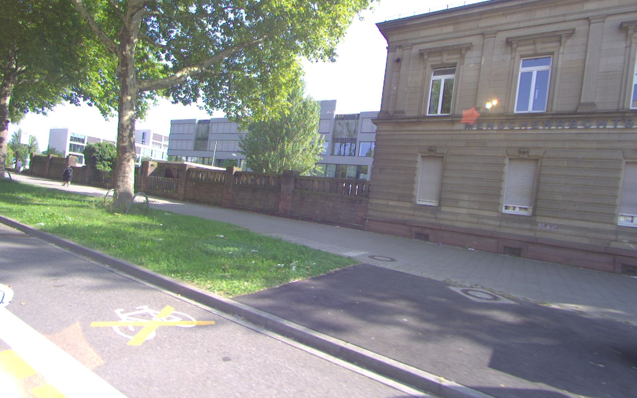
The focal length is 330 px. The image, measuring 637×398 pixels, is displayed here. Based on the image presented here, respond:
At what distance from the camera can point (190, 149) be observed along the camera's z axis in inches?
3028

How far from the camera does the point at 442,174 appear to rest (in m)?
14.2

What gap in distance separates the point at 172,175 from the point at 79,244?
2126 cm

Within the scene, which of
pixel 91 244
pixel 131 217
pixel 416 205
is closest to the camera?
pixel 91 244

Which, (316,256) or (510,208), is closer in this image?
(316,256)

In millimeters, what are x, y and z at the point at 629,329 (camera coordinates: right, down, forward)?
(4913, 1860, 5200)

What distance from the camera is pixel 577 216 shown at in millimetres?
11641

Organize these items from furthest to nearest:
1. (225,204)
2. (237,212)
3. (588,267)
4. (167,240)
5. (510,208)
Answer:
1. (225,204)
2. (237,212)
3. (510,208)
4. (588,267)
5. (167,240)

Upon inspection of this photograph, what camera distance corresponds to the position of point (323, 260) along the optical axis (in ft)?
24.2

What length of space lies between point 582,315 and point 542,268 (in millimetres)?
5382

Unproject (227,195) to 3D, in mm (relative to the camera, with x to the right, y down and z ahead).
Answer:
(-5922, -777, 20866)

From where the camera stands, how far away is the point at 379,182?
15.6 m

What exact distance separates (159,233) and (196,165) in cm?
1922

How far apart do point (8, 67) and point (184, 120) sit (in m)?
62.2

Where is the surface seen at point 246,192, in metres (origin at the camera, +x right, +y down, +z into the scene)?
(-4.50, -0.93, 20.14)

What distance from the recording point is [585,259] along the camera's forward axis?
1146 centimetres

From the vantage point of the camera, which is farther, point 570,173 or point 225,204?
point 225,204

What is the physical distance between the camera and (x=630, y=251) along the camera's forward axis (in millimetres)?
10864

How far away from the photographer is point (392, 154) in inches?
603

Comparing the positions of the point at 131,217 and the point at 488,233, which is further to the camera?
the point at 488,233

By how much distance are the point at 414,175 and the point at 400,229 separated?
2427mm

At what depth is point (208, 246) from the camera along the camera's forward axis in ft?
23.4

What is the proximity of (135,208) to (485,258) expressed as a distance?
1238 cm
